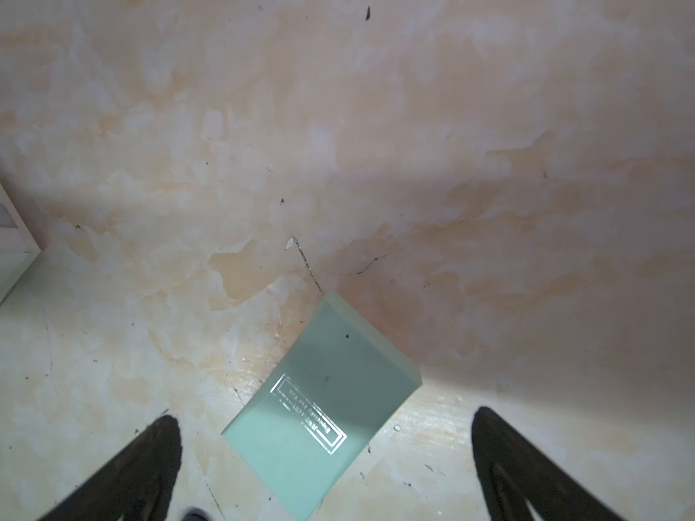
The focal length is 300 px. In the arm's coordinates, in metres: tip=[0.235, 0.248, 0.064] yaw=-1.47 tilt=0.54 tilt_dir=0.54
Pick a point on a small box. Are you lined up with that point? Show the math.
Small box: pixel (344, 378)
Going straight down, the gripper lands at: (348, 389)
Offset right in the picture: about -0.002 m
Offset up in the picture: about 0.004 m
Picture right, in the arm's axes = (cos(yaw), sin(yaw)) = (cos(-1.47), sin(-1.47)) = (0.101, -0.995)
Picture up, in the arm's axes = (-sin(yaw), cos(yaw)) = (0.995, 0.101)
Move = offset right * picture right + offset up * picture up = -0.002 * (0.101, -0.995) + 0.004 * (0.995, 0.101) = (0.004, 0.002) m
Goal = tip + move = (0.235, 0.248) + (0.004, 0.002) = (0.239, 0.250) m
Length of the move = sqrt(0.004^2 + 0.002^2) = 0.004 m
Lined up (within 0.02 m)? 0.004 < 0.02, so yes
